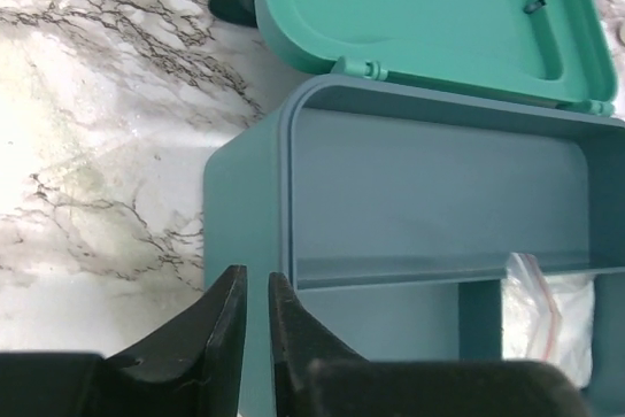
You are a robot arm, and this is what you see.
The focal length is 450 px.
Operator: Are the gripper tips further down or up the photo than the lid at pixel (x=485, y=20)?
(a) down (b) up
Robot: (a) down
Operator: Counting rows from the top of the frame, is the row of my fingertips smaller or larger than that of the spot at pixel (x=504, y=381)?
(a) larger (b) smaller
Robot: (b) smaller
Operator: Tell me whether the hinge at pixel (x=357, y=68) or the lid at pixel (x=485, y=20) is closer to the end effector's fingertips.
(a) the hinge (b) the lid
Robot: (a) the hinge
